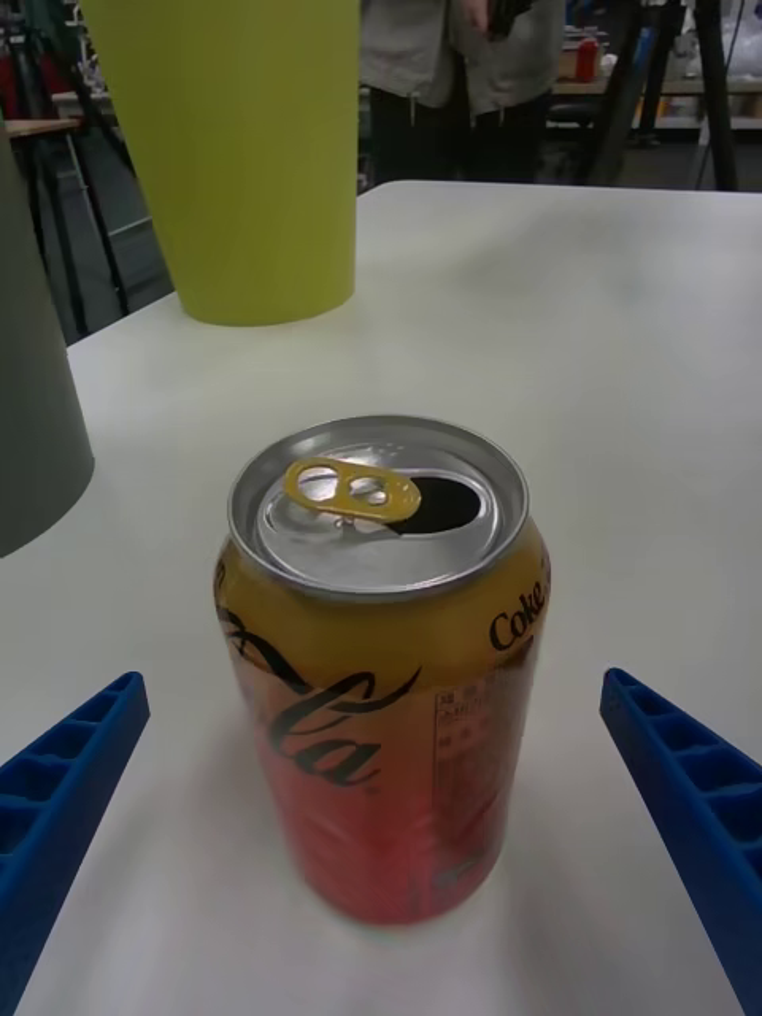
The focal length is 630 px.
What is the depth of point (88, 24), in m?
0.40
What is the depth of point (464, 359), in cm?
44.6
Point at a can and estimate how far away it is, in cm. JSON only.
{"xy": [381, 626], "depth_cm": 10.1}
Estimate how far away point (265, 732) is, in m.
0.13
